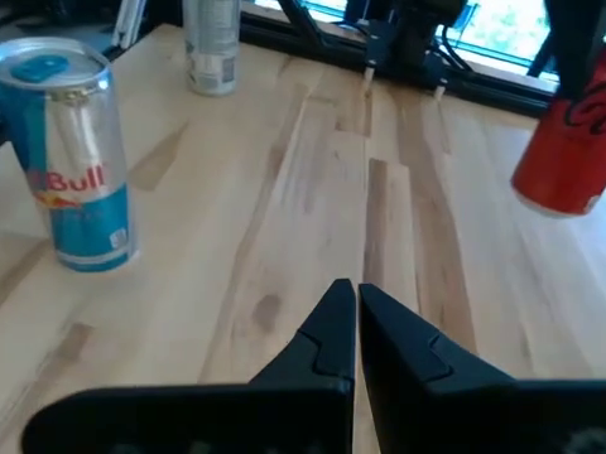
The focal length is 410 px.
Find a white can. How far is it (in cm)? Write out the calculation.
Location: (207, 37)
Edge pixels: (186, 47), (237, 47)
Size in the image = 237 - 186 = 51 px
Actual size ≈ 5.4 cm
Distance from the camera = focal length × actual size / size in the image = 410 × 5.4 / 51 = 43.4 cm
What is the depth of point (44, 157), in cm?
20.6
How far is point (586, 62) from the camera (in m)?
0.268
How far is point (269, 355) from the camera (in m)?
0.259
